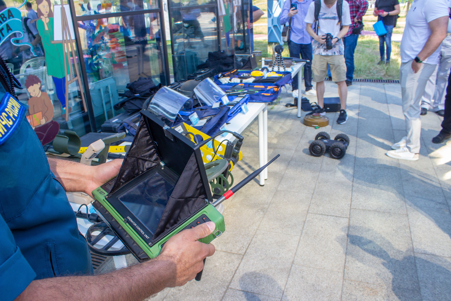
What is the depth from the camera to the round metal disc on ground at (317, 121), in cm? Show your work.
Opposite edges: (303, 120), (328, 120)
Actual size across the view ≈ 39.1 cm
Size in the image = 328 − 303 = 25 px
Focal length ≈ 300 px
Depth = focal length × actual size ÷ size in the image = 300 × 39.1 ÷ 25 = 469.2 cm
